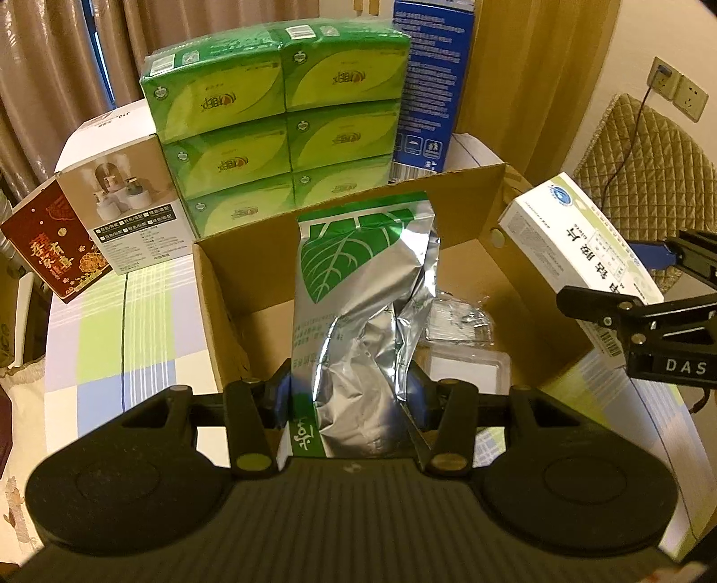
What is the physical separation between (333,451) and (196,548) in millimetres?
86

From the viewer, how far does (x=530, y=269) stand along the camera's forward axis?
0.35 meters

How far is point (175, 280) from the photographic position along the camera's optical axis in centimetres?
39.0

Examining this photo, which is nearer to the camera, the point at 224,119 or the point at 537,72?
the point at 224,119

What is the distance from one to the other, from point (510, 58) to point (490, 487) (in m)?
0.70

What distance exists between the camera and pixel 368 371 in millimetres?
124

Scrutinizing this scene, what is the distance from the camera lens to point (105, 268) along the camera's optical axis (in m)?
0.38

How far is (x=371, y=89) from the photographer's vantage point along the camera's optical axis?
32.0cm

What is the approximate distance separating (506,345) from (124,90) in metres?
1.33

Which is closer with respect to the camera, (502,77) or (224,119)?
(224,119)

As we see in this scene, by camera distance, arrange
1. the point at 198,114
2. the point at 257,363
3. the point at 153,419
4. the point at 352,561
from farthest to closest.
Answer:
the point at 257,363 → the point at 198,114 → the point at 153,419 → the point at 352,561

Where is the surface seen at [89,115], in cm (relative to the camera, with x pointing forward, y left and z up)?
(90.7, 106.6, 69.0)

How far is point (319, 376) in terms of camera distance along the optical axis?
124 millimetres

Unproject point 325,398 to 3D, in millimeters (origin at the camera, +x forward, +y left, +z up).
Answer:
(122, 10, -43)

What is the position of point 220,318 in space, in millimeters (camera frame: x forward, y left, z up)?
(243, 101, -25)

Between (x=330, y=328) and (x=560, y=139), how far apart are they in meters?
0.97

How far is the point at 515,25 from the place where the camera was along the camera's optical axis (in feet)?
1.38

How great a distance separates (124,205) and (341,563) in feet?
1.31

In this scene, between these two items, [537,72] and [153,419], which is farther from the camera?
[537,72]

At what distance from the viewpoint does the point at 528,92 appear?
57.0 centimetres

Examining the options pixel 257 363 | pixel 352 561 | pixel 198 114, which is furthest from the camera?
pixel 257 363

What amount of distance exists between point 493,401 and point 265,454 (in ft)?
0.22

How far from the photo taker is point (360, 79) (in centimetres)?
30.4
